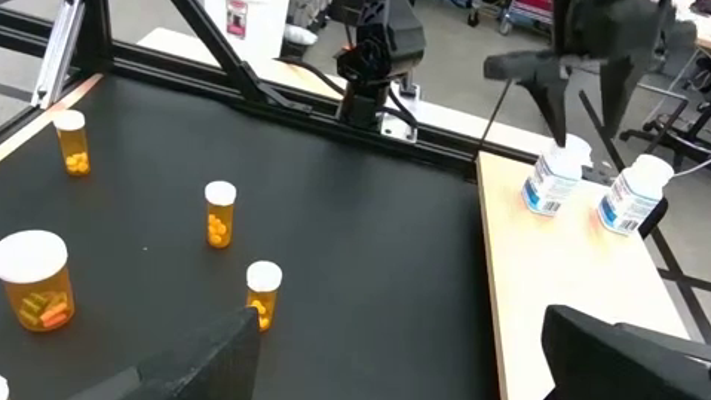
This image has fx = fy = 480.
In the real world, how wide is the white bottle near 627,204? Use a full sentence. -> The width across the white bottle near 627,204 works out to 4.8 cm.
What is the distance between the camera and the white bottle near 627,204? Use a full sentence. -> The white bottle near 627,204 lies at roughly 52.7 cm from the camera.
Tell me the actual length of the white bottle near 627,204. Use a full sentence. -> The overall length of the white bottle near 627,204 works out to 8.8 cm.
